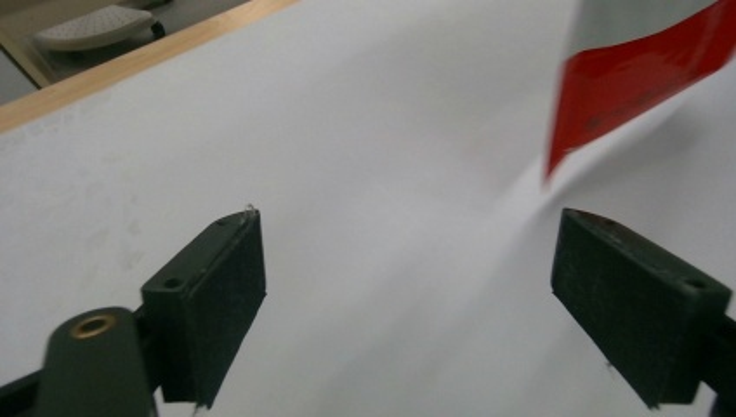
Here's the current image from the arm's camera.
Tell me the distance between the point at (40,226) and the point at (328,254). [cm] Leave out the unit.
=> 17.9
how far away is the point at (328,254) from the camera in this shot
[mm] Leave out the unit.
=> 198
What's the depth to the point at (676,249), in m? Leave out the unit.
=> 0.183
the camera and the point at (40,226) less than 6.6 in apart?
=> Nope
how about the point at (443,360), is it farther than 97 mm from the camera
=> Yep
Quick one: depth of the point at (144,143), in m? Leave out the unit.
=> 0.263
